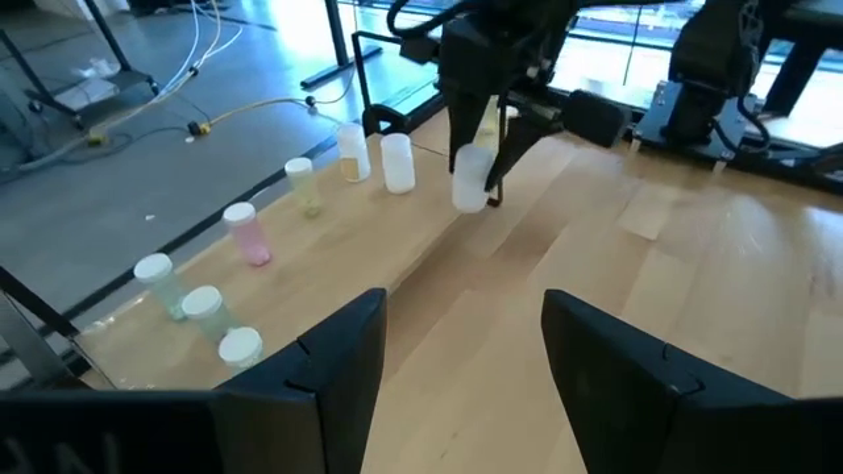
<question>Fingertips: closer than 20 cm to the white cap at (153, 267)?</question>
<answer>No</answer>
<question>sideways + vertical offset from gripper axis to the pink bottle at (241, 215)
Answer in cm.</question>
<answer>17.6 cm to the left, 5.3 cm down</answer>
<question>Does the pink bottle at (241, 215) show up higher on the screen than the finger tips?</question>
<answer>Yes</answer>
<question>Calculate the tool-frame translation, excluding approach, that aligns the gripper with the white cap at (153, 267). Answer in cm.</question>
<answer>23.0 cm to the left, 8.1 cm down</answer>
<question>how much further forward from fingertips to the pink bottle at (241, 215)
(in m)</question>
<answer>Approx. 0.270 m</answer>
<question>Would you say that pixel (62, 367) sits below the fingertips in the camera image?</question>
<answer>Yes</answer>
